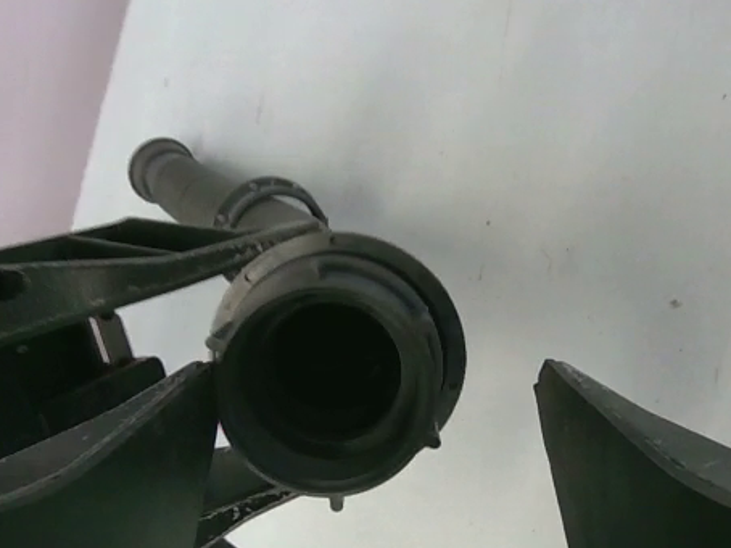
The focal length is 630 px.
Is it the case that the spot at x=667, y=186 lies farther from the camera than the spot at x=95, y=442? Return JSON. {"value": true}
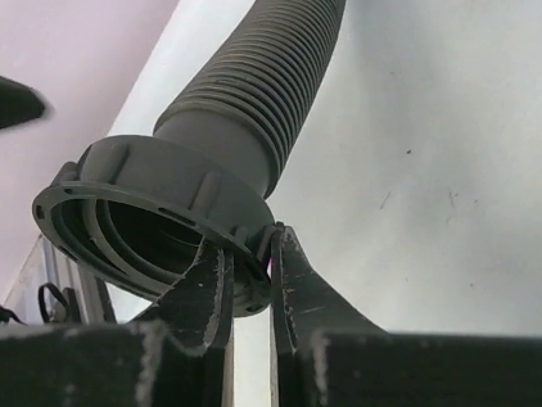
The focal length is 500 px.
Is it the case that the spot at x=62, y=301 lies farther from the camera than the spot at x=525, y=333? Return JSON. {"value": true}
